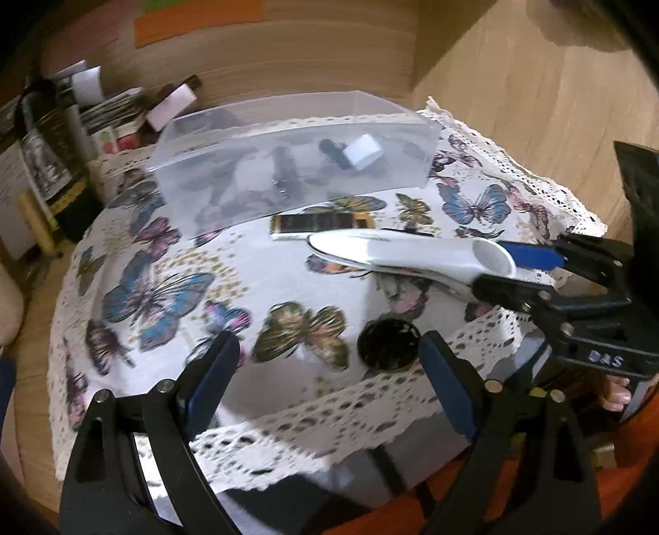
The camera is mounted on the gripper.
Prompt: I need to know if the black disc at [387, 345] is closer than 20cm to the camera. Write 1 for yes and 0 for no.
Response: 1

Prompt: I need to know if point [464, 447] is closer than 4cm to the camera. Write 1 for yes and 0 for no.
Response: 0

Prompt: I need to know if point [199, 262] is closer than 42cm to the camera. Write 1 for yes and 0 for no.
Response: 1

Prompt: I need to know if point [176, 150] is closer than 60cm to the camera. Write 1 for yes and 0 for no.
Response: 1

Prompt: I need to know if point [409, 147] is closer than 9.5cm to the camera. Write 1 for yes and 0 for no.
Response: 0

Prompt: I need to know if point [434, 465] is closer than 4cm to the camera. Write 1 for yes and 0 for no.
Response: 0

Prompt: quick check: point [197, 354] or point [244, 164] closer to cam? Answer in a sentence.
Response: Point [197, 354] is closer to the camera.

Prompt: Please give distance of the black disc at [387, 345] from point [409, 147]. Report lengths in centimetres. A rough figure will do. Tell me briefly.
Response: roughly 18cm

